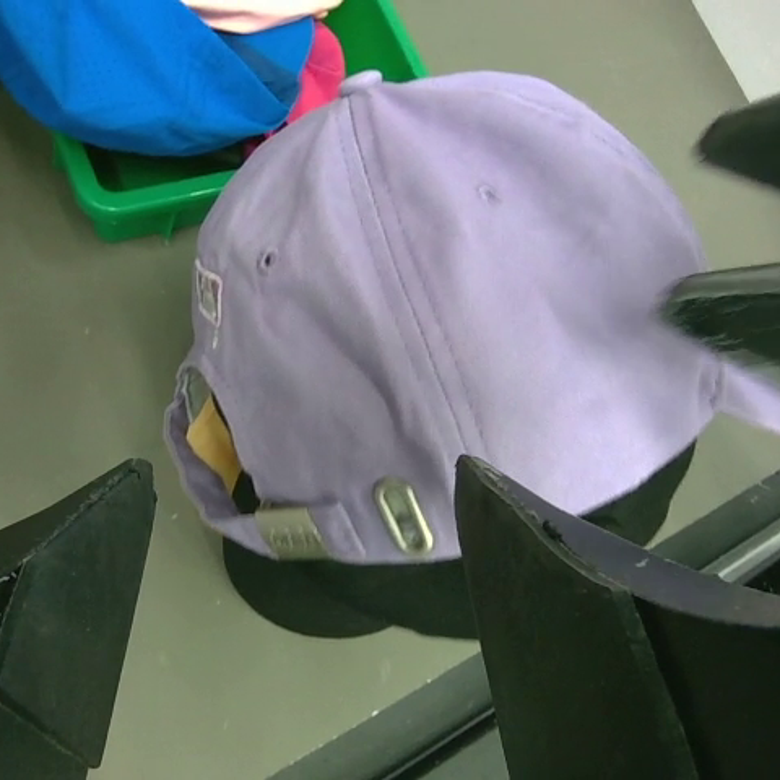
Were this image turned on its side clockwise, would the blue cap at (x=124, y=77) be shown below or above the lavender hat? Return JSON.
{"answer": "above"}
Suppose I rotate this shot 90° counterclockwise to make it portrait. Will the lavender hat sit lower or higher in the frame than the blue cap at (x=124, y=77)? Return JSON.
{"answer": "higher"}
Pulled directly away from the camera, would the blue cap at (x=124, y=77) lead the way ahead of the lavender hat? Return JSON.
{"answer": "yes"}
